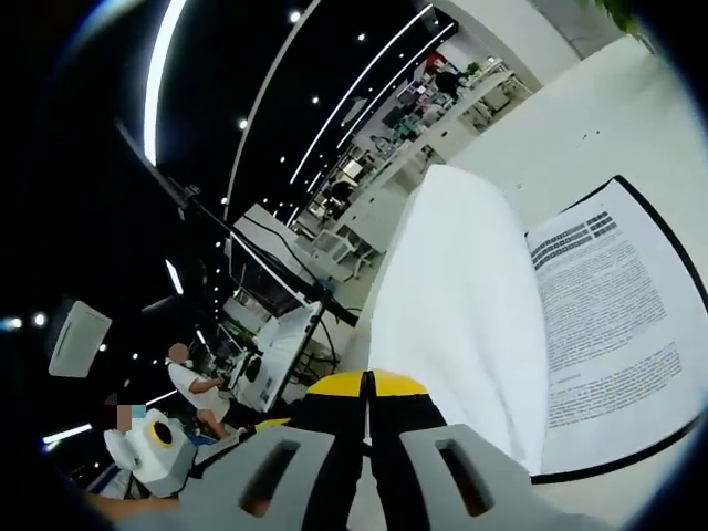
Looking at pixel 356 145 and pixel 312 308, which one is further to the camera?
pixel 356 145

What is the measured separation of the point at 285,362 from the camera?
0.453 meters

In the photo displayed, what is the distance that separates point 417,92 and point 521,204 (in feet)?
16.713

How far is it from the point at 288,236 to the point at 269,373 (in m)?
4.680

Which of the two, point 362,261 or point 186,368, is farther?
point 362,261

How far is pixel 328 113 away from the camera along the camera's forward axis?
4.309 meters

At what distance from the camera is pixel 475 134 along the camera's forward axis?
2.034m

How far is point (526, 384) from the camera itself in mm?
147

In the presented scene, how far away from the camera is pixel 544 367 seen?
0.493ft

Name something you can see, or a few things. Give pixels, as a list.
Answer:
- printed page [603,300]

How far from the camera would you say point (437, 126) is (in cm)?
221.1

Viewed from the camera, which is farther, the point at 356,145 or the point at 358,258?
the point at 356,145

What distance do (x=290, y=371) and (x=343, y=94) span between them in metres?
5.382

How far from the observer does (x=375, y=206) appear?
263.4 centimetres

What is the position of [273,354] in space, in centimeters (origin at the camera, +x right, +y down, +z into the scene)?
(-24.8, 23.1, 58.3)

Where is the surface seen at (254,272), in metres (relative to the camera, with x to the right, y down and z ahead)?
(-0.267, 0.005, 0.532)

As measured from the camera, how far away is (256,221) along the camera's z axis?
180.56 inches

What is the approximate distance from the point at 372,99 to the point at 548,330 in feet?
23.656
